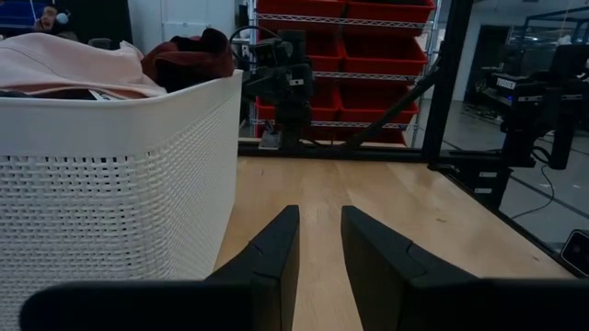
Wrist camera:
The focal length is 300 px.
* **Tool tip up/down in camera frame to the pink garment at (x=50, y=63):** up
* **Tool tip up/down in camera frame to the maroon garment at (x=189, y=61):** up
* **left or right from the fingertips to the pink garment at (x=50, y=63):** left
* **the pink garment at (x=50, y=63) forward separation from the jaw tips along the gripper's pointing direction:** 12.6 cm
* **the maroon garment at (x=189, y=61) side relative to gripper (left/right):** left
* **forward gap from the jaw tips along the gripper's pointing direction to the maroon garment at (x=189, y=61):** 17.9 cm
